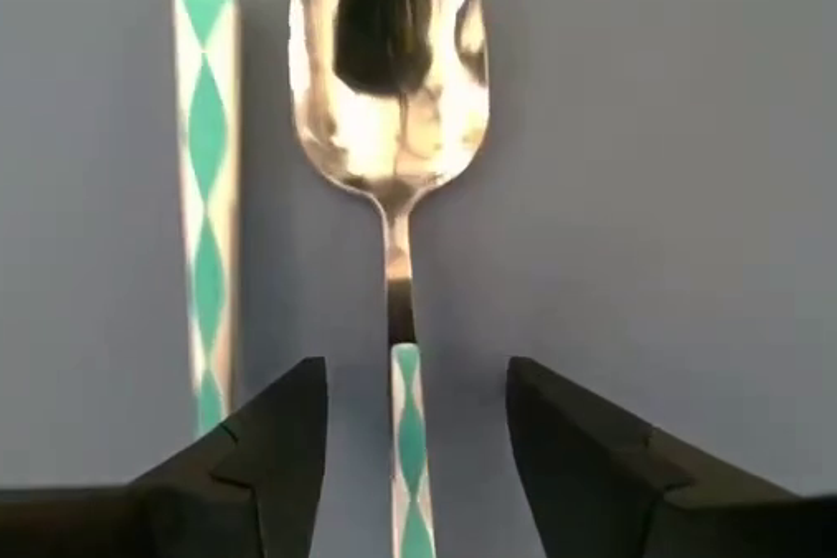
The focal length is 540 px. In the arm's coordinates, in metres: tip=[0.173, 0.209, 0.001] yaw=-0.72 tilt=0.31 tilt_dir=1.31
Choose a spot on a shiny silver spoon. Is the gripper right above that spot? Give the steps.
Shiny silver spoon: at (390, 83)
Where the gripper would land: (422, 383)
Gap right in the image ≈ -0.007 m
Gap up in the image ≈ 0.060 m
Image right, in the arm's axes = (cos(yaw), sin(yaw)) = (cos(-0.72), sin(-0.72)) = (0.752, -0.659)
Image up, in the arm's axes = (-sin(yaw), cos(yaw)) = (0.659, 0.752)
Move = gap right × image right + gap up × image up = -0.007 × (0.752, -0.659) + 0.060 × (0.659, 0.752) = (0.034, 0.050) m
Goal = tip + move = (0.173, 0.209) + (0.034, 0.050) = (0.207, 0.259) m
Distance to move = √(0.034² + 0.050²) = 0.060 m
Lined up (within 0.02 m)? 0.060 ≥ 0.02, so no
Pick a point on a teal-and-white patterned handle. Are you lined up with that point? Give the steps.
Teal-and-white patterned handle: at (408, 431)
Where the gripper would land: (422, 383)
Gap right in the image ≈ -0.003 m
Gap up in the image ≈ -0.010 m
Image right, in the arm's axes = (cos(yaw), sin(yaw)) = (cos(-0.72), sin(-0.72)) = (0.752, -0.659)
Image up, in the arm's axes = (-sin(yaw), cos(yaw)) = (0.659, 0.752)
Move = gap right × image right + gap up × image up = -0.003 × (0.752, -0.659) + (-0.010) × (0.659, 0.752) = (-0.009, -0.006) m
Goal = tip + move = (0.173, 0.209) + (-0.009, -0.006) = (0.164, 0.203) m
Distance to move = √((-0.009)² + (-0.006)²) = 0.011 m
Lined up (within 0.02 m)? 0.011 < 0.02, so yes
